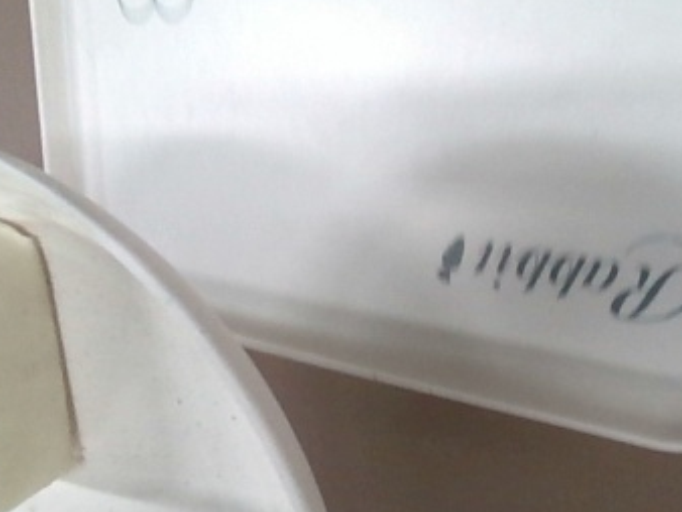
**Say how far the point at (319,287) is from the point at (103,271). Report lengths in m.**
0.144 m.

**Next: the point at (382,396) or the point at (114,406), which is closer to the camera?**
The point at (114,406).

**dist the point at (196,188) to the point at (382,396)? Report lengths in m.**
0.113 m.

